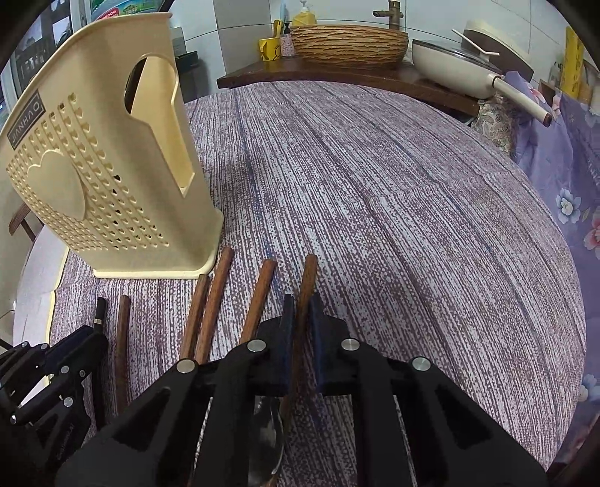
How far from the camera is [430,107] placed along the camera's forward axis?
31.3cm

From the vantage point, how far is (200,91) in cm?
68.1

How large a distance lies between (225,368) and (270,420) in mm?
45

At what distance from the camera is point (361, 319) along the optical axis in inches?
4.75

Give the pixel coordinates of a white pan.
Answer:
[450,63]

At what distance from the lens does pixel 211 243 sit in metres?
0.150

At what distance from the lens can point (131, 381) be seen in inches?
3.82

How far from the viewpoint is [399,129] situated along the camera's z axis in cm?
25.3

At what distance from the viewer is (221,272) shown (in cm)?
14.0

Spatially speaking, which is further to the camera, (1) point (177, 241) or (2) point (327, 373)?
(1) point (177, 241)

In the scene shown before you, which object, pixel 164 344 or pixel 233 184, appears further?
pixel 233 184

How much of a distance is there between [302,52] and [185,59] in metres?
0.367

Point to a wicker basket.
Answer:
(348, 43)

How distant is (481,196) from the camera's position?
175mm

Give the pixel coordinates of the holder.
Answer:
(105, 187)

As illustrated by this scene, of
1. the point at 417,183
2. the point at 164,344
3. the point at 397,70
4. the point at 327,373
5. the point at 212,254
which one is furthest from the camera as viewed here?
the point at 397,70

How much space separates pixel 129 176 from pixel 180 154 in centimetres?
4.0

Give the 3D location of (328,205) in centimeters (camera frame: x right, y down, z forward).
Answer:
(2.1, -2.8, 17.3)

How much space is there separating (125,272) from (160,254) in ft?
0.190

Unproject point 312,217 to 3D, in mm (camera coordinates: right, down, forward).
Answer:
(8, -18, 169)

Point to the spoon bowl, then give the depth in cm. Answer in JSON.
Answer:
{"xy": [268, 430], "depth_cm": 7.7}
